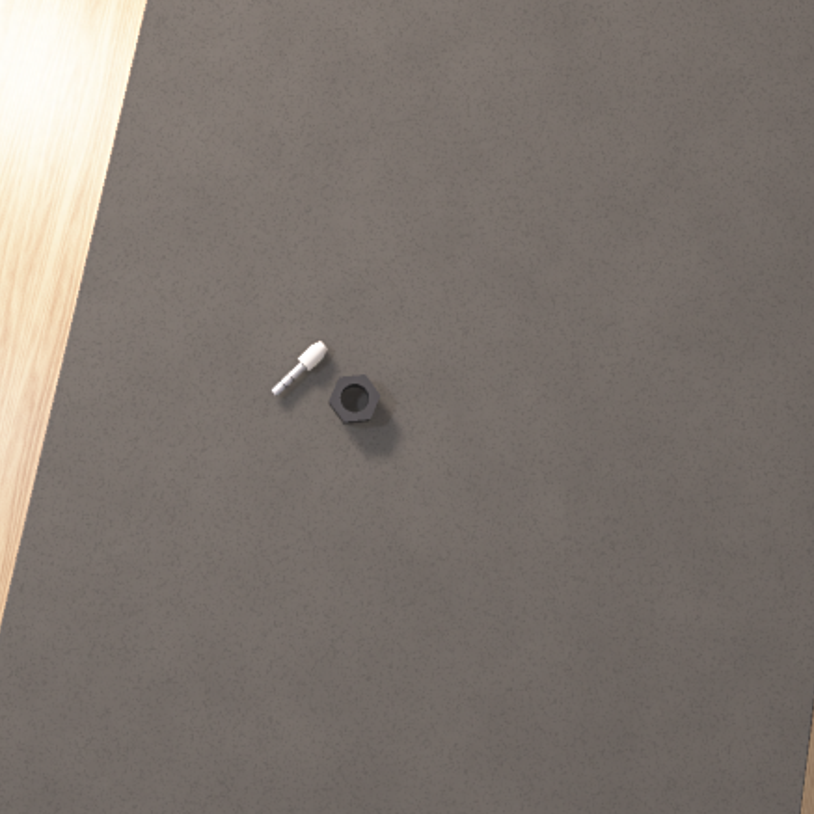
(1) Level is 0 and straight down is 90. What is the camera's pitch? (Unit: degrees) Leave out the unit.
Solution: 81
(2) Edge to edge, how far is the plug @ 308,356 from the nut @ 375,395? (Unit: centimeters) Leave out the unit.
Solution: 1.9
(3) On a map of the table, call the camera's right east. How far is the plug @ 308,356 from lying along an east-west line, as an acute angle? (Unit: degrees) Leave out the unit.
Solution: 45
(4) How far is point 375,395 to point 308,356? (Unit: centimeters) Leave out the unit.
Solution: 5.6
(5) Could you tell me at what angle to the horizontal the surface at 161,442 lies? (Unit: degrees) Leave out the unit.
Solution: 0
